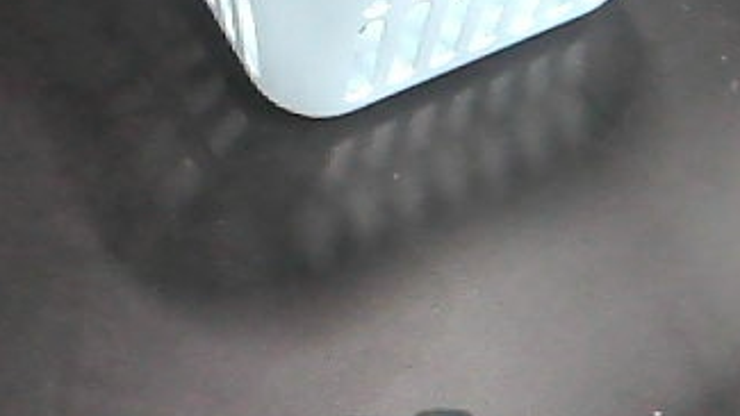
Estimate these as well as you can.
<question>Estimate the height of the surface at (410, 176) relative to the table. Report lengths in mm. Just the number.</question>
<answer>0</answer>
